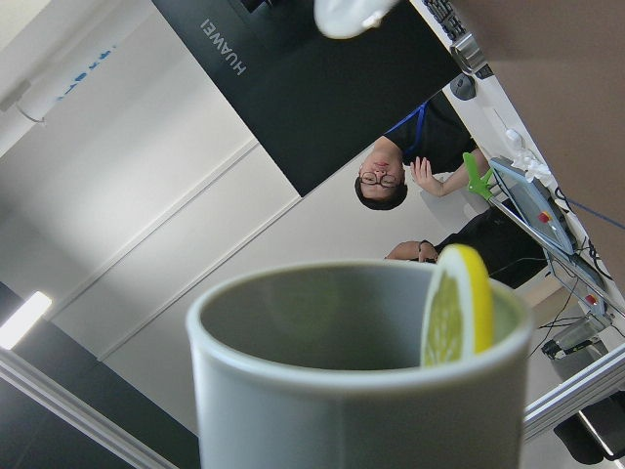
In the actual world, the yellow lemon at (x=458, y=308) is how far from the table at (x=562, y=83), in inches? Answer: 20.2 inches.
Identify the one closer to the camera: the yellow lemon at (x=458, y=308) or the table at (x=562, y=83). Answer: The yellow lemon.
how far is the spot at (x=561, y=185) from the spot at (x=557, y=277) in real life
Give it in inches. Answer: 38.4 inches.
How far off is the spot at (x=330, y=136) from whoever took this picture, in inches? Answer: 28.2 inches.
